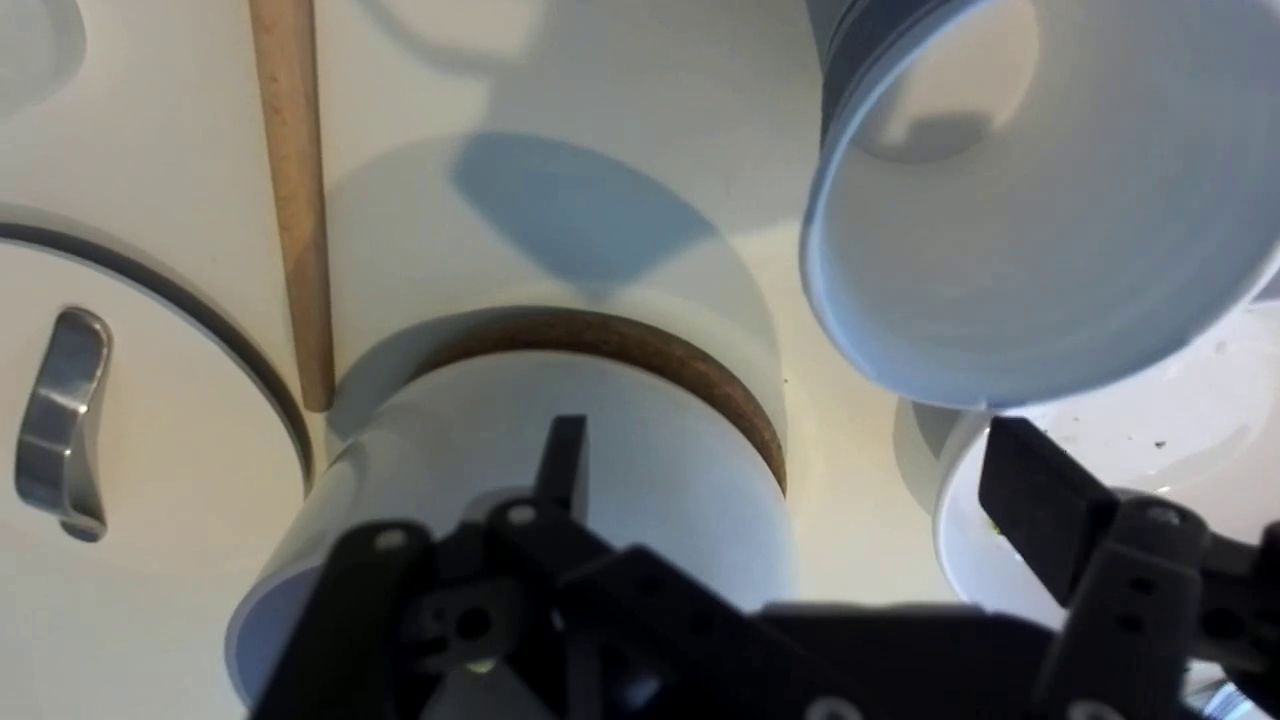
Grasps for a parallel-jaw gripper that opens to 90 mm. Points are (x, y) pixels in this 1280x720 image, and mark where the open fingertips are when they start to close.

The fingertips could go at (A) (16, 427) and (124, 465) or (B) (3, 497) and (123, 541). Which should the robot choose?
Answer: A

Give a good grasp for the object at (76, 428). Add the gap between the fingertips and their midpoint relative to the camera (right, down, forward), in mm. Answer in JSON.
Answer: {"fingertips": [[3, 410], [136, 463]], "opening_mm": 58, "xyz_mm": [-264, 34, 338]}

